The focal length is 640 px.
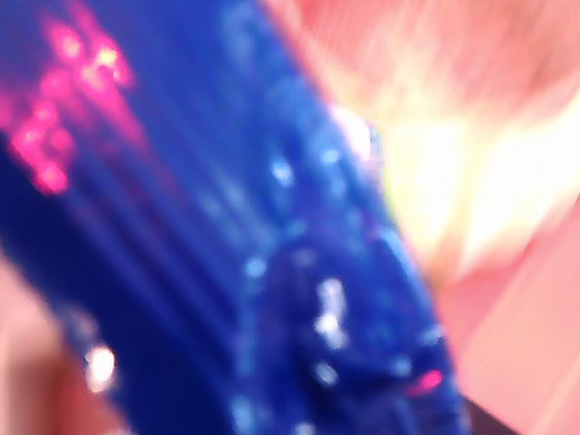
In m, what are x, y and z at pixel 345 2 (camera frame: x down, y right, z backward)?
(-0.135, 0.034, -0.395)

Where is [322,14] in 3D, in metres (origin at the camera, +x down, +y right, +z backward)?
(-0.126, 0.020, -0.394)

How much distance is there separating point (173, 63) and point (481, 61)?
34.5 cm

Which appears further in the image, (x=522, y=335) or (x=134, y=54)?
(x=522, y=335)

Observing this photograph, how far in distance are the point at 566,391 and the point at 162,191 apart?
0.344 m

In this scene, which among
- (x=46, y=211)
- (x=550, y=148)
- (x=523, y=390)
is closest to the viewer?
(x=46, y=211)

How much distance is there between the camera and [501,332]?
0.362 metres

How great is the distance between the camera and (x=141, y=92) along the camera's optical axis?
2.38 inches

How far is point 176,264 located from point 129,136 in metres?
0.012

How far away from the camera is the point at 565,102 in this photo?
0.920ft

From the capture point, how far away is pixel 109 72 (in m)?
0.060

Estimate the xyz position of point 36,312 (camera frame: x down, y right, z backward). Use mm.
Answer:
(56, -151, -391)

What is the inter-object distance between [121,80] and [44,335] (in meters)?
0.359

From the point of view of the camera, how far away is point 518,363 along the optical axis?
35.5cm

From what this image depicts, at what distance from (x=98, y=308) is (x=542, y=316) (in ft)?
1.144

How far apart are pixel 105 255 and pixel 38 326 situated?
36.1 cm

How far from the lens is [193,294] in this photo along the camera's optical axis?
5.8cm

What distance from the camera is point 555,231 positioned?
381 mm

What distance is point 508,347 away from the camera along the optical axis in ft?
1.176

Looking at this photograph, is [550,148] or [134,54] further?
[550,148]

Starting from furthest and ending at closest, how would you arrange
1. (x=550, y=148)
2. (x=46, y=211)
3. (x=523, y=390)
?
(x=523, y=390) → (x=550, y=148) → (x=46, y=211)

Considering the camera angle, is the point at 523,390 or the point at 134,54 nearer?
the point at 134,54

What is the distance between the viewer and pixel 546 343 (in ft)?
1.174
